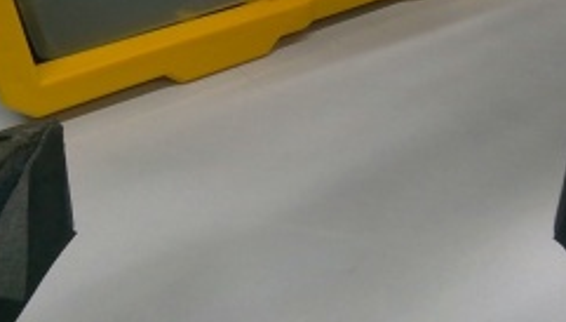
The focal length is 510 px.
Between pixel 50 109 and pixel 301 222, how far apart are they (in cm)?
11.6

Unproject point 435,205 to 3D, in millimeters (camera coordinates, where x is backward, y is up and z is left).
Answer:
(-189, -16, -55)

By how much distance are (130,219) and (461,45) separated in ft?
0.646

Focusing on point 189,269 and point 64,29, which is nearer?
point 189,269

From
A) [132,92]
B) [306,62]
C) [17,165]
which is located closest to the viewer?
[17,165]

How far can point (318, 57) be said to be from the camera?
263 mm

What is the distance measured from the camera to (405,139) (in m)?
0.216

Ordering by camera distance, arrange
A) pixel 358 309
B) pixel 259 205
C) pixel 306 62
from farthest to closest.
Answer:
pixel 306 62 > pixel 259 205 > pixel 358 309

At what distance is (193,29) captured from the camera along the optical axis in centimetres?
23.1

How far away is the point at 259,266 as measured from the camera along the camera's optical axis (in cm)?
16.7

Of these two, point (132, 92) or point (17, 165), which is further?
point (132, 92)

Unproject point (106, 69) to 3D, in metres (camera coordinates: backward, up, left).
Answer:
(-0.212, 0.039, 0.075)

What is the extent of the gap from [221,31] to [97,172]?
0.087 m

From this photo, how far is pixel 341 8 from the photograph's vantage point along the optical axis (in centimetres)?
28.0

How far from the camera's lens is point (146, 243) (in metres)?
0.173

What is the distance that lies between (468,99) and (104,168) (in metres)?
0.164

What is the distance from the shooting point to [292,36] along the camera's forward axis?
279 millimetres

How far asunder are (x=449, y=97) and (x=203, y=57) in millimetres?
117

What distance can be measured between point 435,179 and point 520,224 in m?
0.033

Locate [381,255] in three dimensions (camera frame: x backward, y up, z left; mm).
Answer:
(-172, -30, -32)

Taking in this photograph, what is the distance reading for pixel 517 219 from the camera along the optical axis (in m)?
0.185

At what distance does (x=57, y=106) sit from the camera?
8.28 inches

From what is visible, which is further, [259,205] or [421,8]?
[421,8]
